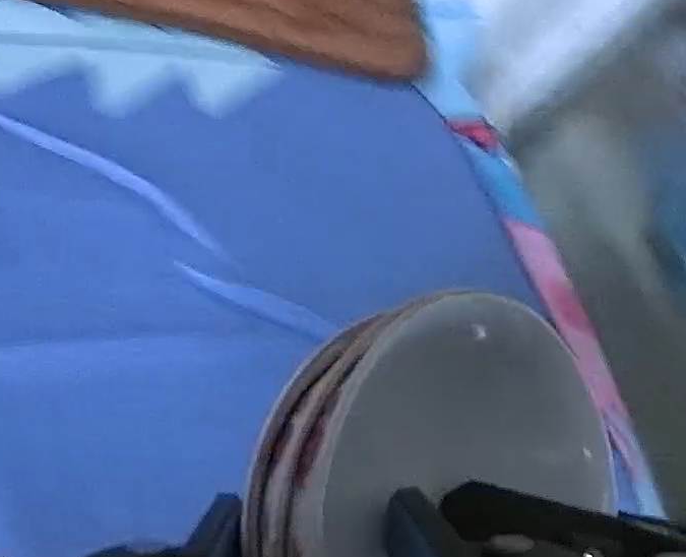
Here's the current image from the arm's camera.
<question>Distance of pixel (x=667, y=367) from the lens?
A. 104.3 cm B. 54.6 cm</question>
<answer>B</answer>
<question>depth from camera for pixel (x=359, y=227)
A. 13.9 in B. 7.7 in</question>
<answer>A</answer>
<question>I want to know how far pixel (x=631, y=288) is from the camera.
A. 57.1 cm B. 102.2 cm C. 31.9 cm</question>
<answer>A</answer>
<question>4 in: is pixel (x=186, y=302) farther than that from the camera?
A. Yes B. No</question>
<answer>A</answer>
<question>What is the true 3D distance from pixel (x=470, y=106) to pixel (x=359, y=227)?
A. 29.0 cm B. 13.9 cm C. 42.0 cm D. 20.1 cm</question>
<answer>D</answer>
